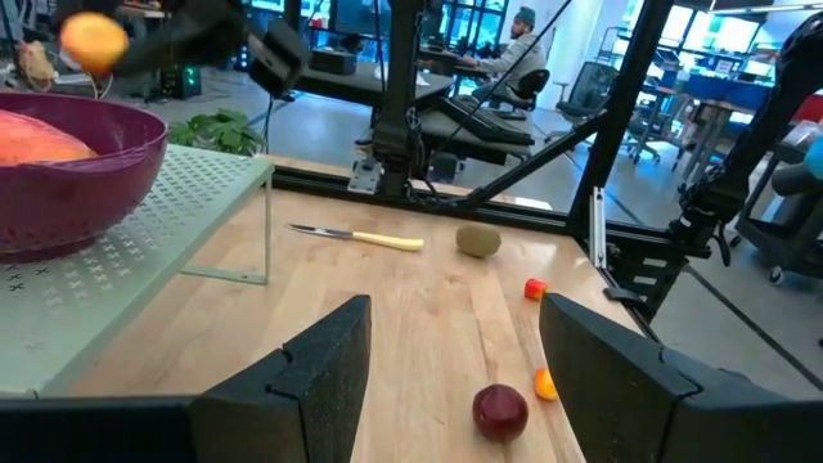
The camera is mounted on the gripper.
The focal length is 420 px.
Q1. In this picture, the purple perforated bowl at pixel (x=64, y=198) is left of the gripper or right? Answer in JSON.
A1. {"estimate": "left"}

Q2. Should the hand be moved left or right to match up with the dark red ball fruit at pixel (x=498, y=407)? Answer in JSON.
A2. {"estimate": "right"}

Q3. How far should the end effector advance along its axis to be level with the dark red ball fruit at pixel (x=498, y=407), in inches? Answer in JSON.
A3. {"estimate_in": 7.3}

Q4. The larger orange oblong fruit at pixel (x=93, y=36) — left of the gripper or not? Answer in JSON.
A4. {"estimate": true}

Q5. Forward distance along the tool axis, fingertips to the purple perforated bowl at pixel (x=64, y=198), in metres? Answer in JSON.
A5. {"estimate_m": 0.097}

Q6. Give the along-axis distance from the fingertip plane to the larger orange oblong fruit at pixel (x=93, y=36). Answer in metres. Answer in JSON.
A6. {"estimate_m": 0.156}

